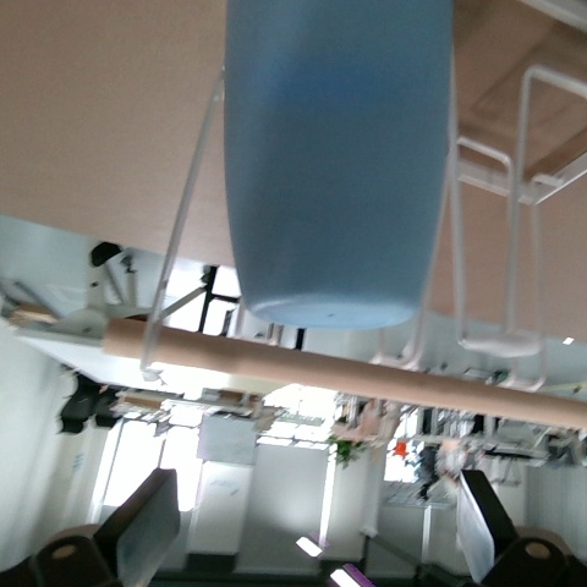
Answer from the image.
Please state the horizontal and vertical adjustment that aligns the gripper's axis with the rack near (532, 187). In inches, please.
Go 5.5 inches right and 4.9 inches up.

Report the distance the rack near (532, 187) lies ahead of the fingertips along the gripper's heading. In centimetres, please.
18.3 centimetres from the fingertips.

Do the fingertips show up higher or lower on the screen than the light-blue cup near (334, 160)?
The fingertips are lower in the picture.

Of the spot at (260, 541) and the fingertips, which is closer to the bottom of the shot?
The spot at (260, 541) is closer to the bottom edge than the fingertips.

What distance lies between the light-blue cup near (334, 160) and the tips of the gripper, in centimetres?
The light-blue cup near (334, 160) is 10.6 centimetres away.

